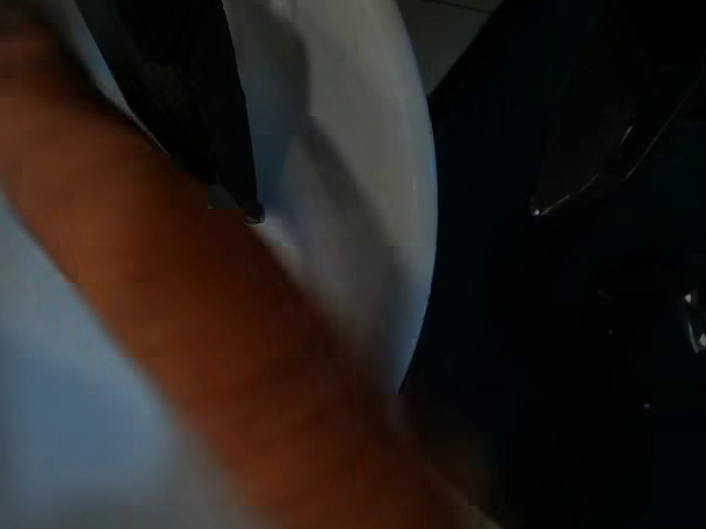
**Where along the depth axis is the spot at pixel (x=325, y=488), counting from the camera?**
Approx. 9.2 centimeters.

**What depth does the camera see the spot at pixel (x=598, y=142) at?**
Approx. 8.3 centimeters.

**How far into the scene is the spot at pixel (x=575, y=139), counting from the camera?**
Approx. 8.8 centimeters.

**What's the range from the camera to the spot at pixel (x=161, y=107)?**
Approx. 7.4 centimeters.

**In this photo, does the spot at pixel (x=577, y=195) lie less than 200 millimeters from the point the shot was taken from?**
Yes.

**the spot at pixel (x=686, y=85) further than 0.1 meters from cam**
No.

